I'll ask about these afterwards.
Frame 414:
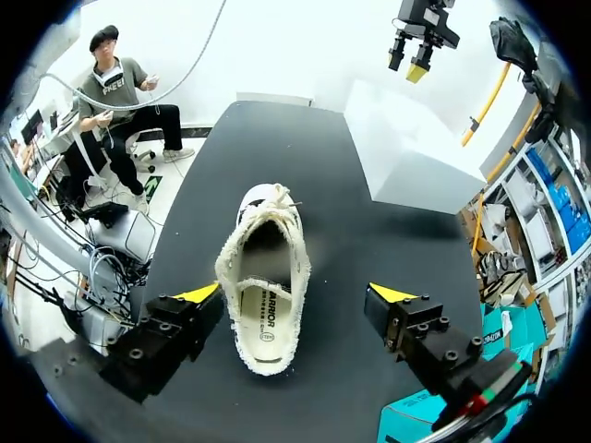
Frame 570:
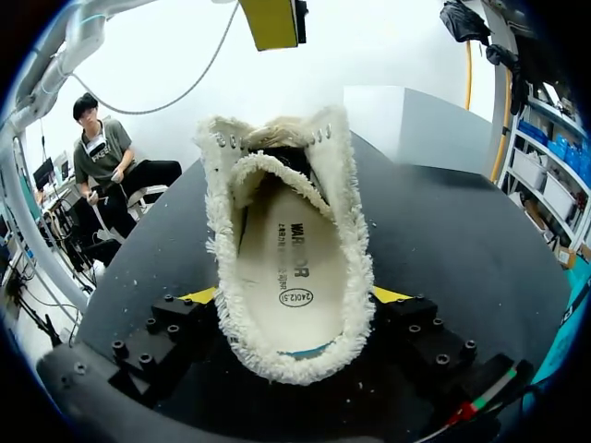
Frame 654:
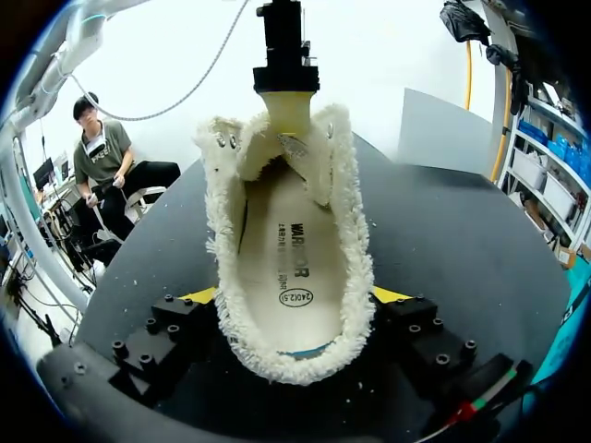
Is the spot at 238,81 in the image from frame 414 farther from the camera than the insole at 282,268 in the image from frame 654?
Yes.
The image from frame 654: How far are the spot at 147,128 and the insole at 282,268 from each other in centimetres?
194.5 cm.
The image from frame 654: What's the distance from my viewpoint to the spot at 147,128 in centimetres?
122.5 cm.
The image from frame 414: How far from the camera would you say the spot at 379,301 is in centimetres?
7.7 cm.
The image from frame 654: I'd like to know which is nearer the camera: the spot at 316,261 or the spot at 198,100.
The spot at 316,261.
